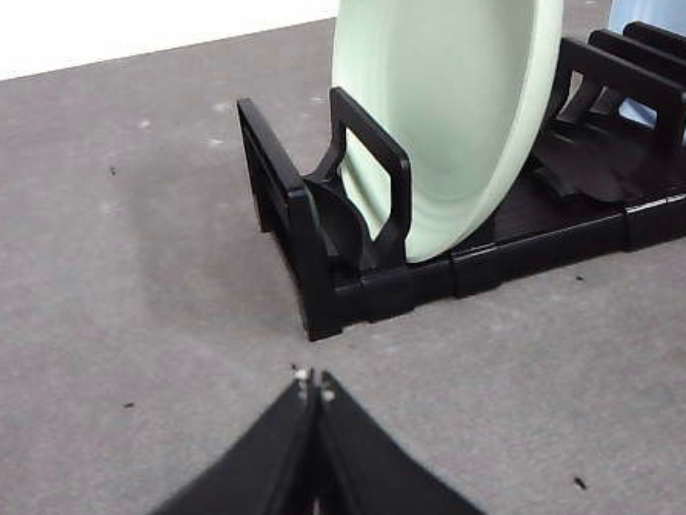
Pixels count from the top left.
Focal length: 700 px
Operator: which is nearer, the surface at (472, 174) or the surface at (599, 455)
Robot: The surface at (599, 455), I think.
Operator: Tell me the distance from the camera to the surface at (103, 331).
Robot: 346 millimeters.
Operator: For this image, is the camera closer to the surface at (579, 51) or not, when compared with the surface at (200, 471)? Yes or no?
Robot: no
